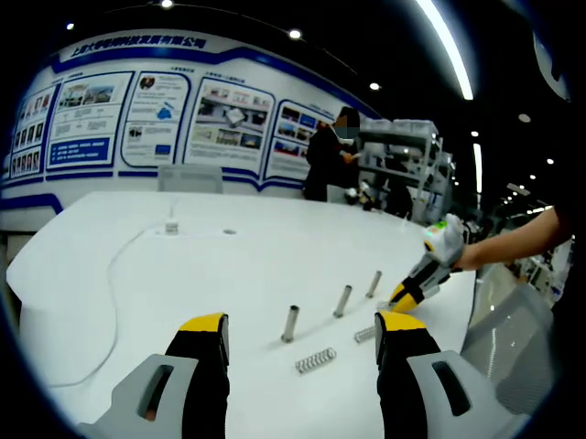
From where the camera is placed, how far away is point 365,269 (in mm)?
478

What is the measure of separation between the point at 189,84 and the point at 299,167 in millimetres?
1798

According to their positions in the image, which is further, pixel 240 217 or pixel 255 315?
pixel 240 217

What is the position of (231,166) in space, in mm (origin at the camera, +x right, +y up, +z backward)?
(-777, 657, -2071)

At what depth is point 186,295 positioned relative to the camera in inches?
9.90

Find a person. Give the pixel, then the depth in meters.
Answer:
(325,155), 1.519 meters

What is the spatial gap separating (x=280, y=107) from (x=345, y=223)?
6.319ft

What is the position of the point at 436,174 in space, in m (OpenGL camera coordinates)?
(1.904, 0.691, -2.139)

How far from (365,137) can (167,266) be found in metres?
3.26

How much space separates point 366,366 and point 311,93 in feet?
9.45

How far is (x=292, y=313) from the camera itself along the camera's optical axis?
0.678 ft

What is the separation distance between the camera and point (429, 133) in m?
1.77

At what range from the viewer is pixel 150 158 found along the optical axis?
4.918 feet

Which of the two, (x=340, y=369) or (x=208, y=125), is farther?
(x=208, y=125)

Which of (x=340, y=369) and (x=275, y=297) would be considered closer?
(x=340, y=369)

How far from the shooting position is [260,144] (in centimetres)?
216.8

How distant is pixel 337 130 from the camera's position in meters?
1.48

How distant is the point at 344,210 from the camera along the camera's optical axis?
131.5 centimetres
